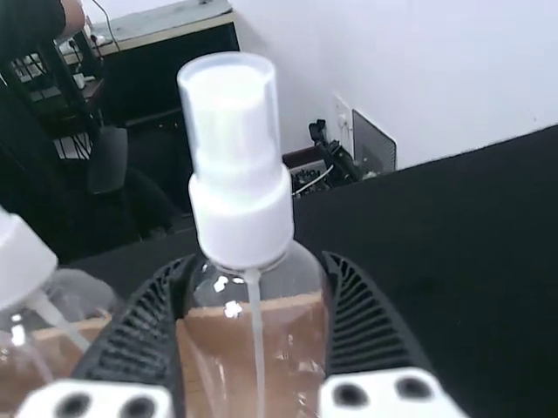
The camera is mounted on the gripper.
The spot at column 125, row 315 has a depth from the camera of 9.9 cm.
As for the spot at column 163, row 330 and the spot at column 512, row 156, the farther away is the spot at column 512, row 156.
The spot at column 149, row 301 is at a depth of 10.5 cm.
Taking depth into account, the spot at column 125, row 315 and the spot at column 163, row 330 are 1.1 cm apart.
